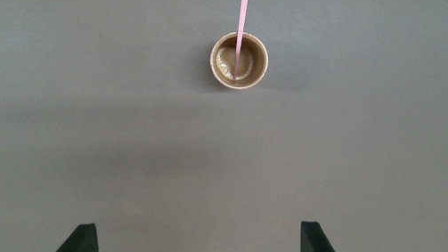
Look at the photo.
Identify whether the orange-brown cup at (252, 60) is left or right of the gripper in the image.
right

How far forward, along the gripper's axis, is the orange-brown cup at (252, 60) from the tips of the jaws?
424 mm

